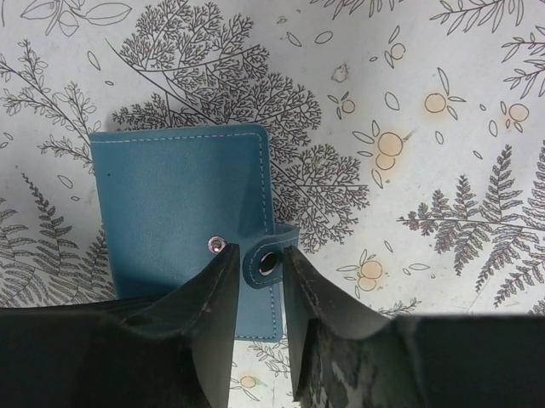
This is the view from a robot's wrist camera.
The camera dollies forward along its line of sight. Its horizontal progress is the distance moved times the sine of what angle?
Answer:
~17°
